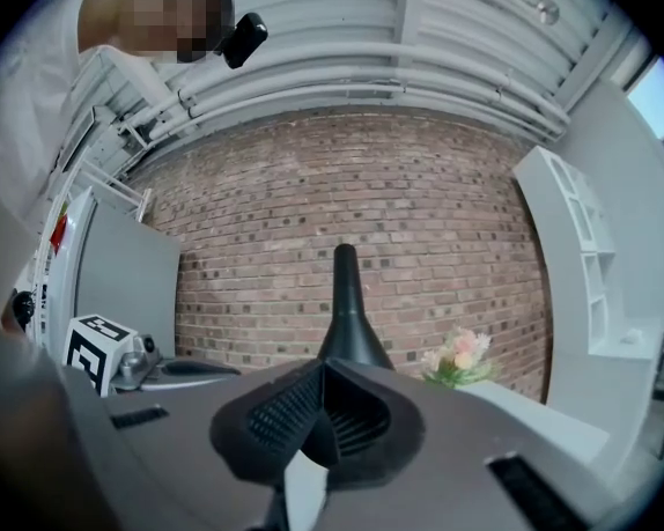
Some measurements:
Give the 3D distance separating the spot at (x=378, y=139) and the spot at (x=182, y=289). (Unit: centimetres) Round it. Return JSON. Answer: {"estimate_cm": 146}
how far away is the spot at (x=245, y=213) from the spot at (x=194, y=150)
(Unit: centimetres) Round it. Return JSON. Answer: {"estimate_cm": 95}
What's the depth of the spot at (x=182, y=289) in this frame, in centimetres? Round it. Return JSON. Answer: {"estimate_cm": 78}
